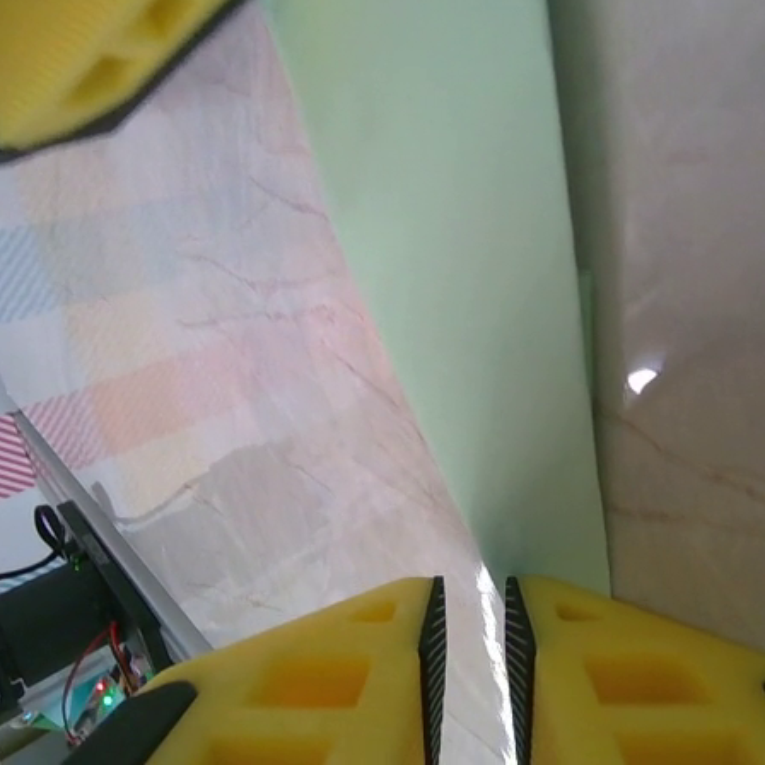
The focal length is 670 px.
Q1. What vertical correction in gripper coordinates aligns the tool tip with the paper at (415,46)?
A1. Up: 7.1 cm

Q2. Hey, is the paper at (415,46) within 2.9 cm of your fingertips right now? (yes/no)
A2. No

